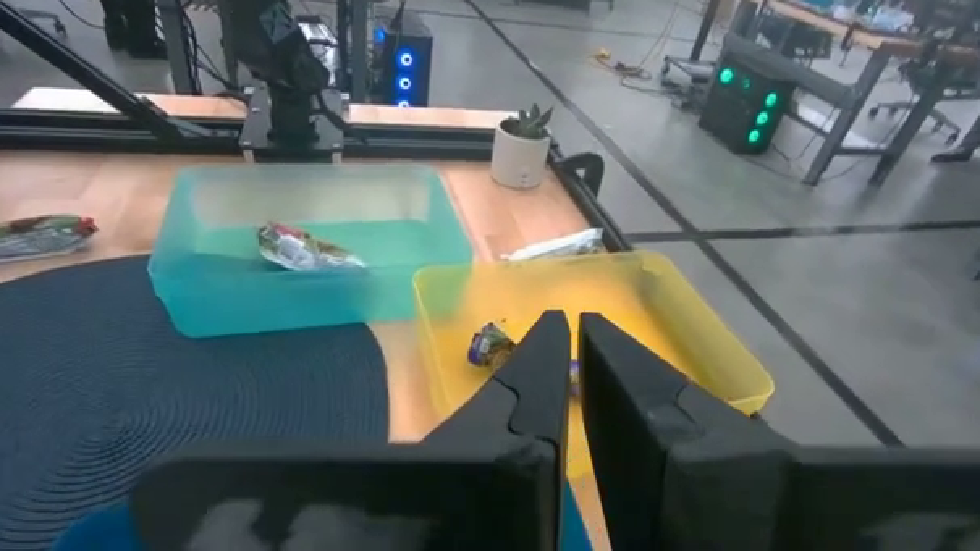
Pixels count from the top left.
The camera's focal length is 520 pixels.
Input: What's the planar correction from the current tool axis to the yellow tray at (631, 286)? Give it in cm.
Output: right by 10.8 cm / down by 16.3 cm
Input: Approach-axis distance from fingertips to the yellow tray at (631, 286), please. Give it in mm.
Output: 400 mm
